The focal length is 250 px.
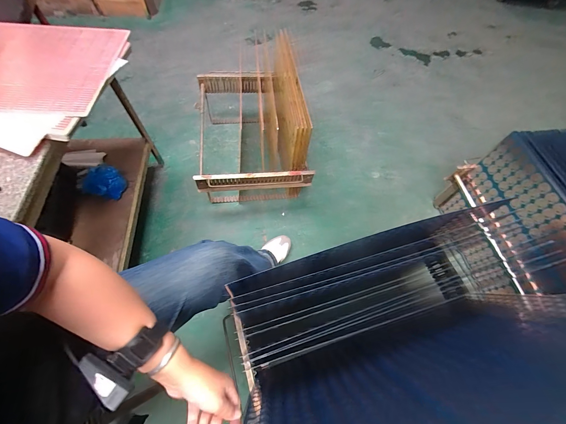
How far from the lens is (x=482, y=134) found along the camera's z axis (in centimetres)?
124.5

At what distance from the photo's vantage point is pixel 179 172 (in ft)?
3.449

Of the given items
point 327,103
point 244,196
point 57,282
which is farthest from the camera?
point 327,103

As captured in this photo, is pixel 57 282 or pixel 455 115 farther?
pixel 455 115

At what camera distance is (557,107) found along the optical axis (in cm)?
134.8

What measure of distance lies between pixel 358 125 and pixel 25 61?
1208 millimetres

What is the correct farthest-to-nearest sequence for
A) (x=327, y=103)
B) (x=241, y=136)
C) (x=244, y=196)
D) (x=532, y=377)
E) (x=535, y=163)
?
(x=327, y=103) → (x=241, y=136) → (x=244, y=196) → (x=535, y=163) → (x=532, y=377)

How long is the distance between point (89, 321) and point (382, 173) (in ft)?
3.783

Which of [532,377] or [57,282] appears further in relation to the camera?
[532,377]

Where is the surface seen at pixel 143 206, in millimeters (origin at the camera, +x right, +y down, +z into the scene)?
(-555, -23, 991)

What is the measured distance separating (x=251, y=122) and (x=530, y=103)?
152.1cm

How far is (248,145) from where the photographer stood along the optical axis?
1147 mm

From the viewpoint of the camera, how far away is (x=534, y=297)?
0.488 meters

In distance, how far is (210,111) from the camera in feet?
4.070

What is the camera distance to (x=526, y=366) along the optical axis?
1.303 ft

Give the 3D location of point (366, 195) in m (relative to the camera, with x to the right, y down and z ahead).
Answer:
(0.369, -0.072, 1.096)

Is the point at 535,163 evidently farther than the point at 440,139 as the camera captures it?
No

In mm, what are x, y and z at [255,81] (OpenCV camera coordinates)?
(-119, -566, 1073)

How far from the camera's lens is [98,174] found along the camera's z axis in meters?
0.762

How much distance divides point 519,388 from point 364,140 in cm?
107.2

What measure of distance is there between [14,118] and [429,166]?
1.402 meters

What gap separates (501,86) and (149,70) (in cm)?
193.1

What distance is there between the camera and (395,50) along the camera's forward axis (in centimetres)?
161.7
